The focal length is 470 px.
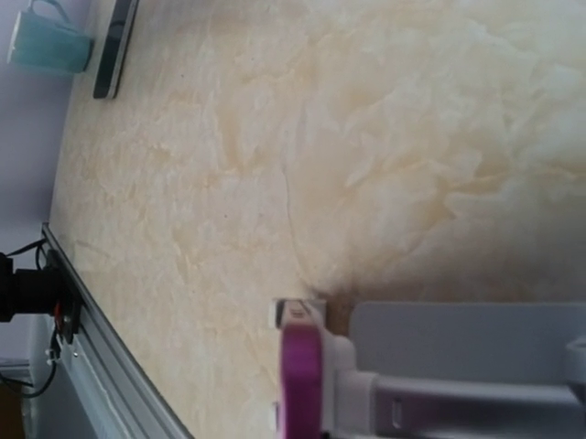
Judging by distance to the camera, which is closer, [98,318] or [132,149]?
[132,149]

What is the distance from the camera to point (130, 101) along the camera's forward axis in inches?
18.54

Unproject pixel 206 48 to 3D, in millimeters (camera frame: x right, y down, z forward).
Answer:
(-63, -132, 346)

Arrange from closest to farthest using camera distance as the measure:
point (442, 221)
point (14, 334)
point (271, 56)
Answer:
point (442, 221) → point (271, 56) → point (14, 334)

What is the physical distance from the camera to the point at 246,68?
11.73 inches

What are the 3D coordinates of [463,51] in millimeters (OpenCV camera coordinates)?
(70, -68, 175)

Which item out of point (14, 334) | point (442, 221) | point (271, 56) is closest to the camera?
point (442, 221)

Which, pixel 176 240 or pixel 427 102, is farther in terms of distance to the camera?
pixel 176 240

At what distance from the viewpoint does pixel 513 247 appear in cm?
15.5

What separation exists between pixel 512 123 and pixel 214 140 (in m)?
0.211

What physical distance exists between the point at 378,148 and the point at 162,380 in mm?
260

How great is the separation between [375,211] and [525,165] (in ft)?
0.230

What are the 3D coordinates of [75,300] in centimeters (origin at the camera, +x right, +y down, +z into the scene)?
(-26.4, 10.0, 54.6)

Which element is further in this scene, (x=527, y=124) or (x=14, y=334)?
(x=14, y=334)

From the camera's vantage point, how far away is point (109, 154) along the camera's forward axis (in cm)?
50.8

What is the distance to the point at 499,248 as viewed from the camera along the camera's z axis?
0.521ft

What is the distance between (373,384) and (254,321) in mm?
133

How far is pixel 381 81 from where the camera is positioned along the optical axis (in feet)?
0.682

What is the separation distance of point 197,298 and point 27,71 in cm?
62.1

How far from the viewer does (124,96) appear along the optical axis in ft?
1.605

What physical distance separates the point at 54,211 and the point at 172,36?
45.4 cm

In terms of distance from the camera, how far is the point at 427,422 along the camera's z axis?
130 millimetres

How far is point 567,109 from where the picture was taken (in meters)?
0.142
